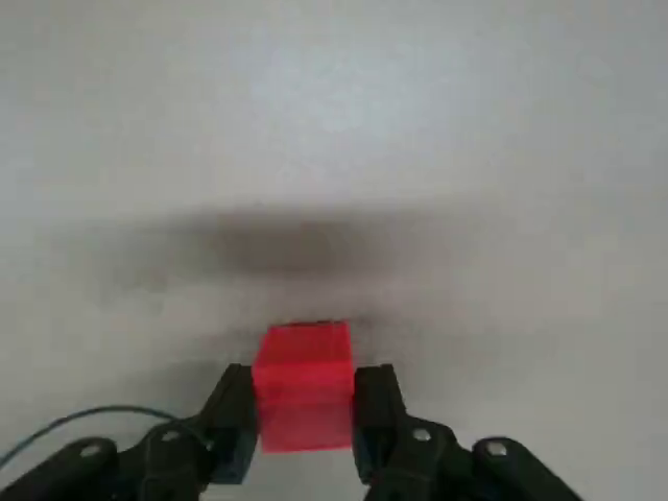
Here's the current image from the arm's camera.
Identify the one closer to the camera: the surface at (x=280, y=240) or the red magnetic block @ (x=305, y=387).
The red magnetic block @ (x=305, y=387).
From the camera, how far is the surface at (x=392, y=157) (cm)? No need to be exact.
17 cm.
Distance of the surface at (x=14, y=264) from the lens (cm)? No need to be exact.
17 cm.
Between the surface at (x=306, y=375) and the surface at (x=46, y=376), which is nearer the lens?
The surface at (x=306, y=375).
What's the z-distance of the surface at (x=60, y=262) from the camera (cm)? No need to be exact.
17 cm.
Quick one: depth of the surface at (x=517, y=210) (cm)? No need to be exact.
18 cm.
